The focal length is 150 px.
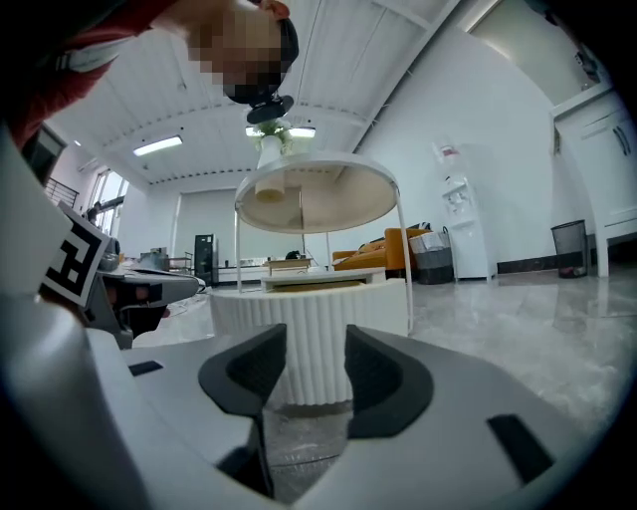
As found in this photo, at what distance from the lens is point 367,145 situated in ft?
7.875

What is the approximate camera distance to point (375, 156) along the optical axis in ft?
7.371

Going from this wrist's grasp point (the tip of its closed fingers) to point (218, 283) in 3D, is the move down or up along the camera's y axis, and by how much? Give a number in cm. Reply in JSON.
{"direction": "down", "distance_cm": 54.6}

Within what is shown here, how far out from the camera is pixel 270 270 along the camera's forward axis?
2768 mm

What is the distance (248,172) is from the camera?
336.7 centimetres

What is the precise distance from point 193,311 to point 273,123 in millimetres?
1166

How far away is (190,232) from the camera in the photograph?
3.106 meters

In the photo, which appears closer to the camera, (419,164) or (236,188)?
(419,164)

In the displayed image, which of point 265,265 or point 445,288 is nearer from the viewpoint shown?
point 445,288

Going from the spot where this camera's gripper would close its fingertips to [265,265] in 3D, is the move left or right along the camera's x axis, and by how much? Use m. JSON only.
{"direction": "left", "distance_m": 1.194}

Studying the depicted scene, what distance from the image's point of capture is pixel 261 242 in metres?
3.526

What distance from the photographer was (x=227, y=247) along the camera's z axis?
331.7cm

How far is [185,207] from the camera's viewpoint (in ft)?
10.207

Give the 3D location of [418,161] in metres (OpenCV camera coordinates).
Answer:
(1.236, -1.158, 1.481)

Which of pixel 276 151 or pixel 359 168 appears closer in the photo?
pixel 359 168

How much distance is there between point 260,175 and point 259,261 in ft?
11.228

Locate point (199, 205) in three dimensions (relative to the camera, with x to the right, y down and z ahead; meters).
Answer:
(-3.067, -1.301, 3.219)

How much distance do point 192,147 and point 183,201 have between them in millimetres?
1597

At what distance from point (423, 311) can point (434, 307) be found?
75 mm

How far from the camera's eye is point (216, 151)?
2.470 meters

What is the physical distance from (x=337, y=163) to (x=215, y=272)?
3.217 m

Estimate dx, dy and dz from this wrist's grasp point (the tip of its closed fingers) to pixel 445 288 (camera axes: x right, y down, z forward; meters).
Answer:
(0.873, 0.168, 0.732)

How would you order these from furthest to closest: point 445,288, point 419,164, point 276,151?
point 419,164 > point 445,288 > point 276,151

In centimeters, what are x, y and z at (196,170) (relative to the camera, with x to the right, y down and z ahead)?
(-300.5, -210.6, 284.5)

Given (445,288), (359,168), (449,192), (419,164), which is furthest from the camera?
(419,164)

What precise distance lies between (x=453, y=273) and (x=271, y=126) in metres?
1.554

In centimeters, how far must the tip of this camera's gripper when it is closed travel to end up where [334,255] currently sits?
272.6
